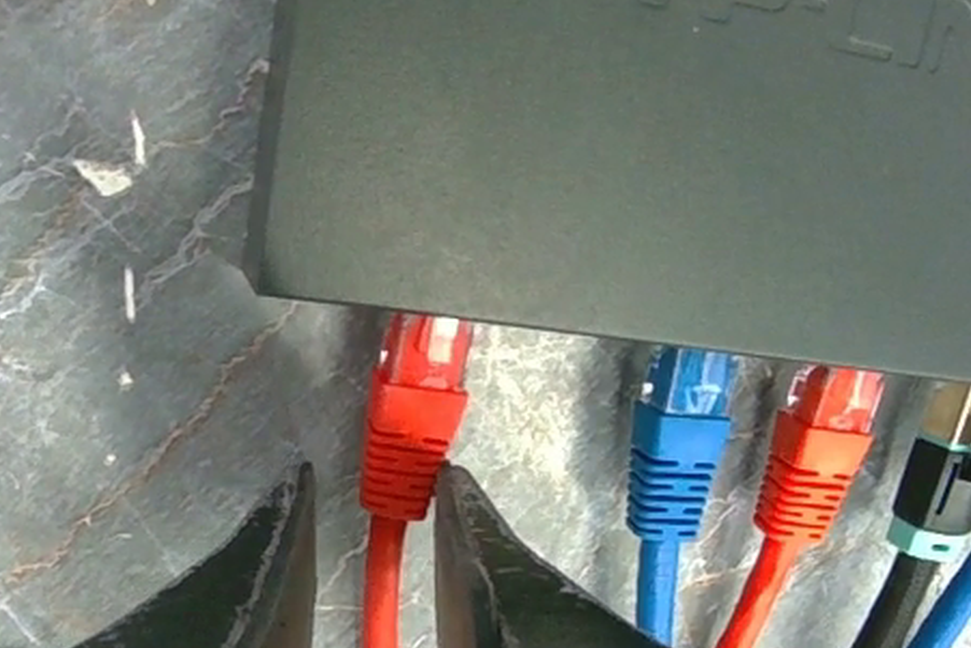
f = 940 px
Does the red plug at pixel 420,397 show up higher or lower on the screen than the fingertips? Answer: higher
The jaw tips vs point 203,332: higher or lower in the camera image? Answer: lower
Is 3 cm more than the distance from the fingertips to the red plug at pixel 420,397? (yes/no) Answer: yes
